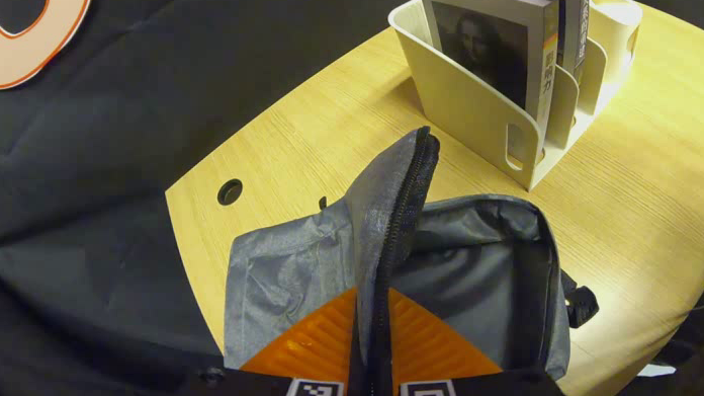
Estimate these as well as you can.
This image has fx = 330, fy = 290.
| the grey schoolbag located at (x=473, y=276) distance from viewpoint | 12.0 inches. |
| the portrait cover located at (x=490, y=49) observed depth | 11.0 inches. |
| greater camera distance (point (x=139, y=182), point (x=234, y=269)) | Point (x=139, y=182). |
| the white bookshelf located at (x=473, y=114) range from camera | 13.3 inches. |
| point (x=308, y=11) distance to camera | 19.6 inches. |
